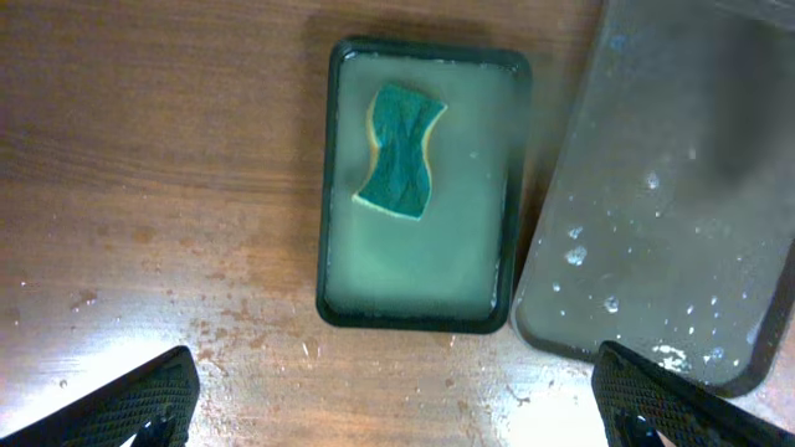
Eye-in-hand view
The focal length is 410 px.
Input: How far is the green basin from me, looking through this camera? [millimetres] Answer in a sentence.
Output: It's about 421 mm away.
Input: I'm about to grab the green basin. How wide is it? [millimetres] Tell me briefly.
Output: Roughly 200 mm.
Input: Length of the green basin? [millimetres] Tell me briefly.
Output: around 286 mm
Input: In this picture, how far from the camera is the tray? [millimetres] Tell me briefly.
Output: Looks like 429 mm.
